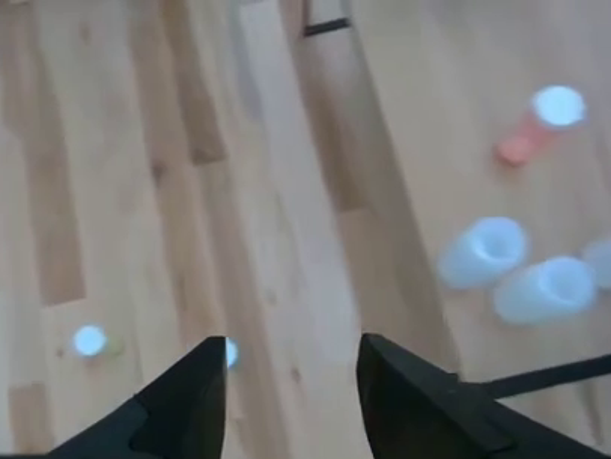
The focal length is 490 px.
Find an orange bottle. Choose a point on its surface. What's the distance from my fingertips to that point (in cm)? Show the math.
Where the fingertips would meet: pixel (295, 357), depth ≈ 10.9 cm
Orange bottle: pixel (557, 110), depth ≈ 28.9 cm
Forward = object depth - fingertip depth = 28.9 - 10.9 = 18.0 cm
Right of the fingertips ≈ 17.5 cm
Down from the fingertips ≈ -11.6 cm
Straight-line distance = √(forward² + right² + down²) = √(18.0² + 17.5² + (-11.6)²) = 27.7 cm
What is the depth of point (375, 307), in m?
0.48
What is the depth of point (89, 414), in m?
0.47
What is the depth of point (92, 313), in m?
0.49
